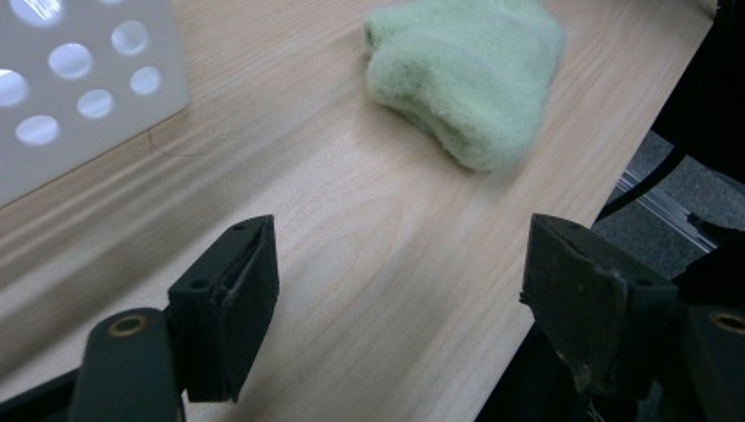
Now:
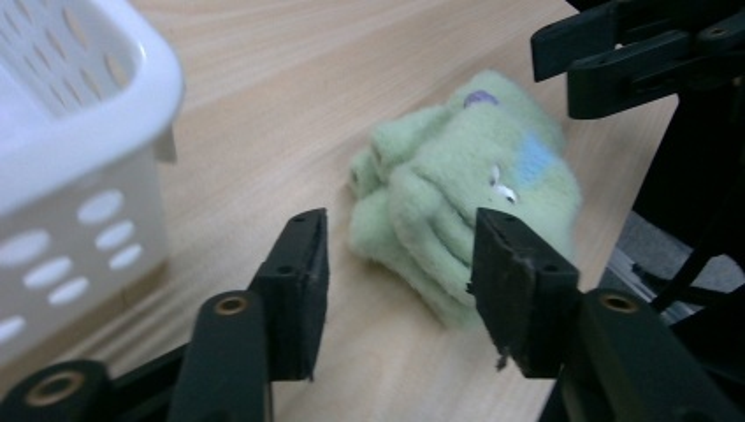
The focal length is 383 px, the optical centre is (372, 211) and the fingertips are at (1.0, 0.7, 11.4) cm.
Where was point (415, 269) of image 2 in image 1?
[429, 118]
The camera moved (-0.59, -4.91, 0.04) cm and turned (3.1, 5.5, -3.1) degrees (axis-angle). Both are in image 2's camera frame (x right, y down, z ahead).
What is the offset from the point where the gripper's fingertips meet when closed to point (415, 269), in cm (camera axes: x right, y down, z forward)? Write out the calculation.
Match in image 1: (429, 118)
Lens distortion: small
Without the rotation = (429, 118) rotated by (-3.1, -5.5, 3.1) degrees = (396, 143)
Parallax in y = 143 - 269 = -126 px
Pixels from centre = 143 - 211 = -68 px
Depth = (focal length * move down - pixels from centre * move ahead) / parallax = (383 * (-4.91) - (-68) * 0.04) / (-126) = (-1880.53 - (-2.72)) / (-126) = -1877.81 / (-126) = 14.9 cm
Right of the camera = (x - centre x) * depth / focal length = (415 - 372) * 14.9 / 383 = 1.7 cm
Down from the camera = (y - centre y) * depth / focal length = (269 - 211) * 14.9 / 383 = 2.3 cm
Offset = (right, down, depth) - fingertips = (1.7, 2.3, 14.9) - (1.0, 0.7, 11.4) = (0.7, 1.6, 3.5) cm
Between the fingers? no
